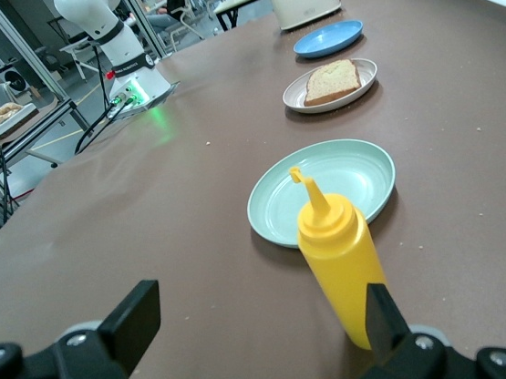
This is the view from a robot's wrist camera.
(1) Suppose a toy car drives from the mint-green plate at 355,169 straight to the photo's left side. Does it have to cross the middle of the photo?
Solution: yes
(2) If this photo were cut into a left photo and a right photo, which one, right or left, would the yellow bottle at 335,240 mostly be missing from?
Solution: left
